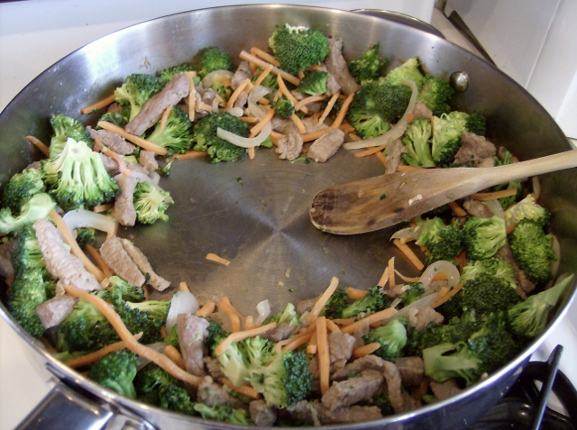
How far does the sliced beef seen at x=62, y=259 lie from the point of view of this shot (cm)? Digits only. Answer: 39.9
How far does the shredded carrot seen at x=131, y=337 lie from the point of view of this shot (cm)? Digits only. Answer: 36.7
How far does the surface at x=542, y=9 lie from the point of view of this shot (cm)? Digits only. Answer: 48.5
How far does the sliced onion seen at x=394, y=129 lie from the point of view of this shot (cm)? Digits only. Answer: 48.7
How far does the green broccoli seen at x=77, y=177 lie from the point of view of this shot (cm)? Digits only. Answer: 43.4
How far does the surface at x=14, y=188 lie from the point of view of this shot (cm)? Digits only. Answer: 41.8
